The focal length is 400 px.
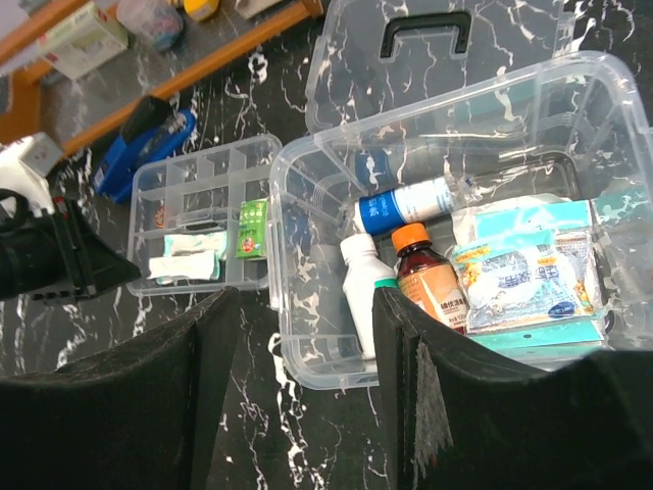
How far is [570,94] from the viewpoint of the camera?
0.784 ft

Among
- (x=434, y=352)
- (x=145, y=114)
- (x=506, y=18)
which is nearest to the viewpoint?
(x=434, y=352)

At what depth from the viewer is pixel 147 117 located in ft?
1.459

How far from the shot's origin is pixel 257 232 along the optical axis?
0.395 meters

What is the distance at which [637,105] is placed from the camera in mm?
202

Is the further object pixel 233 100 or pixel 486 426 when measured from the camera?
pixel 233 100

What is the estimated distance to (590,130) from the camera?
0.256 m

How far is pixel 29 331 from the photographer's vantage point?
55.1 centimetres

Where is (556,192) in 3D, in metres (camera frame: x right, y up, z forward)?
(0.182, 0.045, 0.316)

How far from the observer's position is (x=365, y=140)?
275mm

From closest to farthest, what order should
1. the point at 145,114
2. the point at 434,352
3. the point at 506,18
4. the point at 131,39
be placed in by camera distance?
the point at 434,352 < the point at 506,18 < the point at 145,114 < the point at 131,39

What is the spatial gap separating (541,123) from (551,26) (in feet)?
0.431

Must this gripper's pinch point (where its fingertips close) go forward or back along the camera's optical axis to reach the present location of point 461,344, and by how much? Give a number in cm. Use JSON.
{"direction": "back", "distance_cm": 6.0}

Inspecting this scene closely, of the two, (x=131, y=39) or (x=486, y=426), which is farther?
(x=131, y=39)

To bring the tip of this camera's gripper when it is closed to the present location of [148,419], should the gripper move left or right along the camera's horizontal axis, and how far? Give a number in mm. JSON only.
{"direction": "left", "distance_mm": 23}

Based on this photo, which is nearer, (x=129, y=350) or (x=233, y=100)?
(x=129, y=350)

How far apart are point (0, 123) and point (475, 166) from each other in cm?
64.5

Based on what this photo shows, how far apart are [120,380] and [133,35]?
25.61 inches

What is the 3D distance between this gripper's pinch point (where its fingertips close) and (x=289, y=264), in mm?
121

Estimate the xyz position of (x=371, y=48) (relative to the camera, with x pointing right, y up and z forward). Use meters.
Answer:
(0.045, 0.204, 0.407)

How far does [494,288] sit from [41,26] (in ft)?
1.514

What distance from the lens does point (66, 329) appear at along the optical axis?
0.519 meters

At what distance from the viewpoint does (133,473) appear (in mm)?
67

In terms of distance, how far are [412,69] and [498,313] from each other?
0.809ft

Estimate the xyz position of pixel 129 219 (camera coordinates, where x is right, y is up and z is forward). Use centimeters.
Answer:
(-25.1, 3.6, 50.6)

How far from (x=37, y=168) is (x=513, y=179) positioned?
0.409 m

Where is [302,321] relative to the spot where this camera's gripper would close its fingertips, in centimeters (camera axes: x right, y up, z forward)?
(-0.9, -3.2, 12.3)
